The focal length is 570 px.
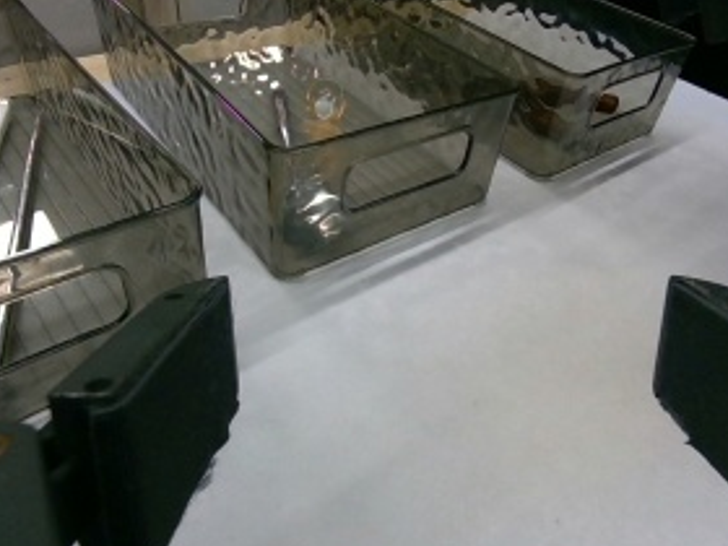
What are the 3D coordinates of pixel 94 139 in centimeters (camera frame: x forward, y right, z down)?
(30.0, -13.8, -6.9)

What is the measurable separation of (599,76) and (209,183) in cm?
23.9

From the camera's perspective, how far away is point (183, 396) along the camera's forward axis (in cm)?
7.6

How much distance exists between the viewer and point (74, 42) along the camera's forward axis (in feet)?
1.527

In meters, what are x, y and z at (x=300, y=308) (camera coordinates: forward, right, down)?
(0.276, -0.030, 0.017)

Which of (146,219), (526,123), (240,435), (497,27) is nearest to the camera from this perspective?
(146,219)

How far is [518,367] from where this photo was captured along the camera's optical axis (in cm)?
25.7

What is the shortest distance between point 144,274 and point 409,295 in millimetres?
128

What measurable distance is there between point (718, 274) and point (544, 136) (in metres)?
0.135

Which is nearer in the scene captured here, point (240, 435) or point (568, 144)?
point (240, 435)

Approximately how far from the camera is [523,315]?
283 mm

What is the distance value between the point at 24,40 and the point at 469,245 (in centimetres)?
28.9

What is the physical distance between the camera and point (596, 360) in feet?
0.866

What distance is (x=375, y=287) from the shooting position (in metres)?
0.289

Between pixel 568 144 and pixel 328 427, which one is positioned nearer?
pixel 328 427

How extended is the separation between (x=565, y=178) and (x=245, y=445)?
10.99 inches

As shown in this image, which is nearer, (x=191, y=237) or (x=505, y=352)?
(x=191, y=237)

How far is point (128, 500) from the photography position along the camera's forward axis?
0.213 feet

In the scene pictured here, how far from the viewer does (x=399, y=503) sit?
8.17 inches

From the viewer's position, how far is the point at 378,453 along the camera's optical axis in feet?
0.727

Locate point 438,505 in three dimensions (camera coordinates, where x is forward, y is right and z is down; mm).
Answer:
(207, 28, 86)

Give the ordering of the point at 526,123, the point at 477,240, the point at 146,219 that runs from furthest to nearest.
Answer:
1. the point at 526,123
2. the point at 477,240
3. the point at 146,219
